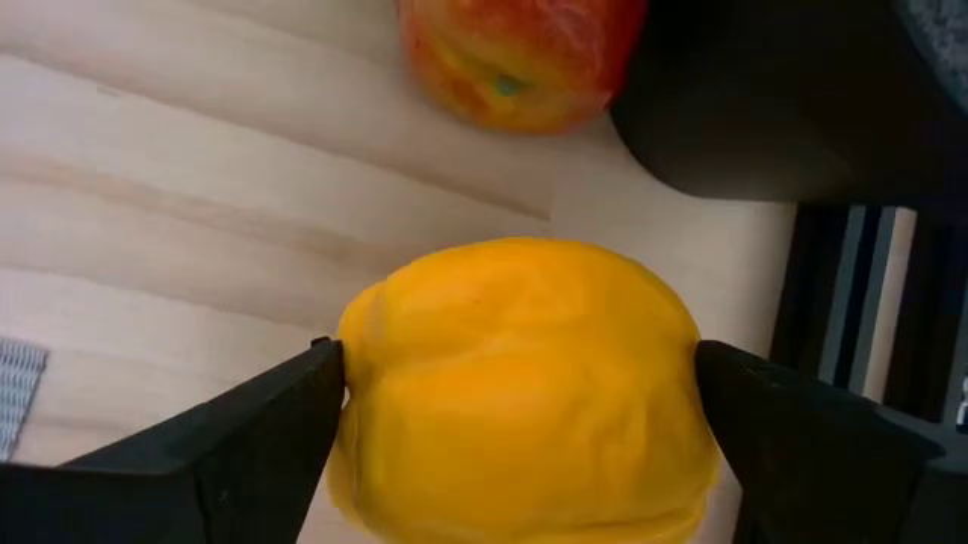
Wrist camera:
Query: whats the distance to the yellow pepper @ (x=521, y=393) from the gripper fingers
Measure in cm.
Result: 2.0cm
